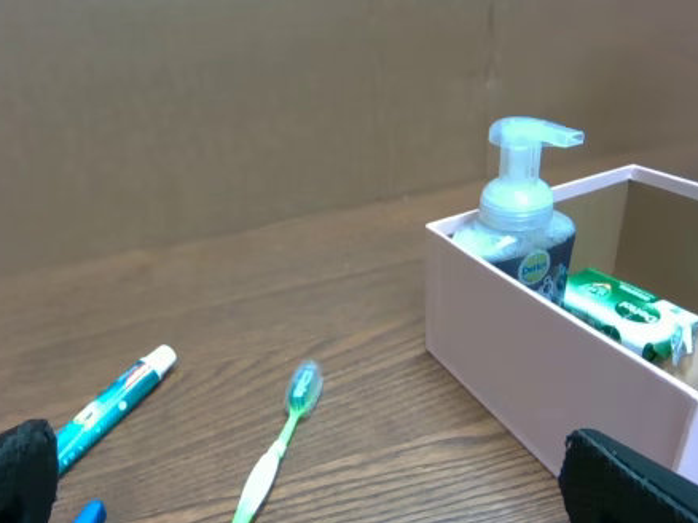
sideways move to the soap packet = 217 mm to the right.
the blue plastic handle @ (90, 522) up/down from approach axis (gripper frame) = 172 mm down.
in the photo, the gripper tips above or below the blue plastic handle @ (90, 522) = Above.
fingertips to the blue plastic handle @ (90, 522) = 238 mm.
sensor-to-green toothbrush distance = 341 mm.
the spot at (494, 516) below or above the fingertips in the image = Below.
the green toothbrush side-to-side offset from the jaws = 5 mm to the left.
